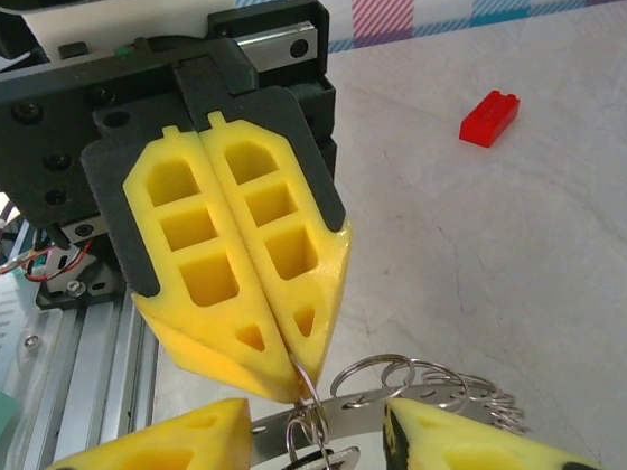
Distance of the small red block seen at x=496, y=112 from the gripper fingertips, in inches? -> The gap between the jaw tips and the small red block seen at x=496, y=112 is about 16 inches.
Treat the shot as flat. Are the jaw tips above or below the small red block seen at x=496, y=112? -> The jaw tips appear below the small red block seen at x=496, y=112 in the shot.
